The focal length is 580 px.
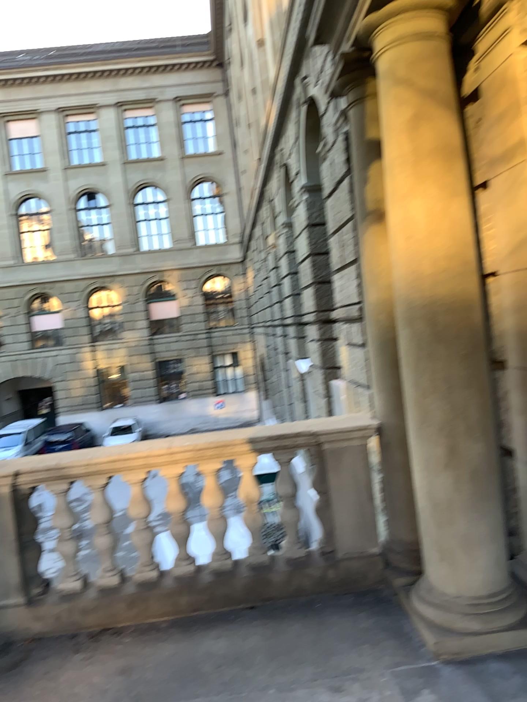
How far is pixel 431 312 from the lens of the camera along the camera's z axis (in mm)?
2756

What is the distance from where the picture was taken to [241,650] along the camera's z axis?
2.98 m

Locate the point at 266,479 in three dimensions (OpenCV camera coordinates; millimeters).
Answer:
(24, 831, 3541)

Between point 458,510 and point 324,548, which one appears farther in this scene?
point 324,548

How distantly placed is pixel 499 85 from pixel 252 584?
3.03 m

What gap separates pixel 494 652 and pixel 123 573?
2071 mm

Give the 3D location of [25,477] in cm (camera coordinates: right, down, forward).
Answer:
(-137, 77, 335)

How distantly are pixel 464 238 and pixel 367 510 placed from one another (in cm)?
171

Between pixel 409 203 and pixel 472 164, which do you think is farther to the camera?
pixel 472 164

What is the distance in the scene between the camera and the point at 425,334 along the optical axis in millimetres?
2770

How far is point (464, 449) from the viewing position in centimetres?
279

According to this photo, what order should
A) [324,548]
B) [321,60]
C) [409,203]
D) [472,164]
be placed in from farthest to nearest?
1. [321,60]
2. [324,548]
3. [472,164]
4. [409,203]

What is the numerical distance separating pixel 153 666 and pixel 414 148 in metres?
2.85

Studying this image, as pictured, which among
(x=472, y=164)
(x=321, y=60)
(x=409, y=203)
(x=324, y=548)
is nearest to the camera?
(x=409, y=203)

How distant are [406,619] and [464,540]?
59 centimetres

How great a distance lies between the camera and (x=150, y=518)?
351 cm

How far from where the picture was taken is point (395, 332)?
311 centimetres

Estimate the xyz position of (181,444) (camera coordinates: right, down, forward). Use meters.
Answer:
(-0.49, 0.60, 3.48)

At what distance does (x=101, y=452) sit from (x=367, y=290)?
6.14 ft

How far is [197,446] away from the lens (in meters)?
3.44

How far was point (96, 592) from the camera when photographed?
3.46 m

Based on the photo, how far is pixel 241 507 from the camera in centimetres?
352

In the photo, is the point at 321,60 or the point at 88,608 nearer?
the point at 88,608
